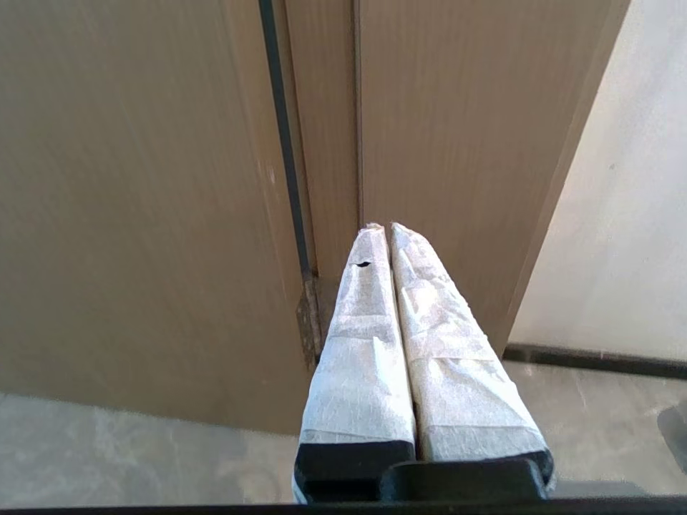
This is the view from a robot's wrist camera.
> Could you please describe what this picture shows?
A gripper with two fingers wrapped in pale, silvery tape points towards brown wood-grain panels, with a pale wall and a greyish floor also in view.
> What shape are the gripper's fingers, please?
They are long and tapered, getting narrower towards their tips.
> What's the range from the camera to the point at (81,200)? Tell me briefly.
The point at (81,200) sits about 0.459 m away.
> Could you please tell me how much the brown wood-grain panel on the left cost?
I'm afraid I can't tell its price from the photo.
